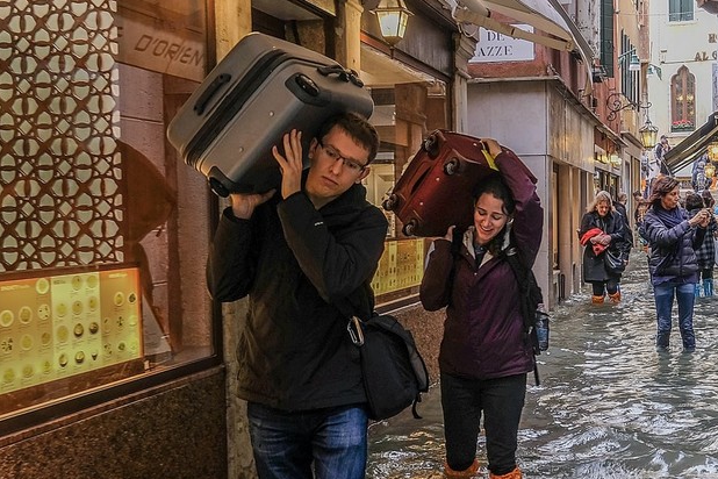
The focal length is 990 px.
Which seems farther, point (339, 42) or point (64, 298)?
point (339, 42)

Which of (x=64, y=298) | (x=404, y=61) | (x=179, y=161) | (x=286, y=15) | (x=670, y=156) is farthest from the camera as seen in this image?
(x=670, y=156)

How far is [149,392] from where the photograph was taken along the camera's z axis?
14.8 ft

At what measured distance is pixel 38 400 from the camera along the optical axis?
3.98 metres

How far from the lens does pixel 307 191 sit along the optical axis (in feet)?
11.5

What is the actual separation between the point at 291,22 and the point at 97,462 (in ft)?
13.3

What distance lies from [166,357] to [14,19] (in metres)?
1.69

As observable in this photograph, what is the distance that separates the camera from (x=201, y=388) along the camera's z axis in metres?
4.94

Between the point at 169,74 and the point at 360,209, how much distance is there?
182 centimetres

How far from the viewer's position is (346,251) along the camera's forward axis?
3.44m

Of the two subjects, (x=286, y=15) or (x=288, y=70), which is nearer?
(x=288, y=70)

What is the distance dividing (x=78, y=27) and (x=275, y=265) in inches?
67.3

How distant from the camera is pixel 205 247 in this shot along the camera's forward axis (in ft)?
17.2

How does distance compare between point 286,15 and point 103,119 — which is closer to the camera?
point 103,119

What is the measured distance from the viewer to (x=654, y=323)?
523 inches

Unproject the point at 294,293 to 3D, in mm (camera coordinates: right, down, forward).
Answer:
(-229, 196, 3598)

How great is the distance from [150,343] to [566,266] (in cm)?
1548

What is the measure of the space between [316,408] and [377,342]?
0.36 m

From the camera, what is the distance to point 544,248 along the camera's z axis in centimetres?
1616

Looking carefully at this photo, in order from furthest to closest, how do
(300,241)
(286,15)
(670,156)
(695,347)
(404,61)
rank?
(670,156) → (695,347) → (404,61) → (286,15) → (300,241)

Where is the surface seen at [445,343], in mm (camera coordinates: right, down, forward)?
(455, 545, 5142)

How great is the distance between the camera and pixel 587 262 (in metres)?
15.4

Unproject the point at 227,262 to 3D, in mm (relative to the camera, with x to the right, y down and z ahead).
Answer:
(-468, 82, 3603)
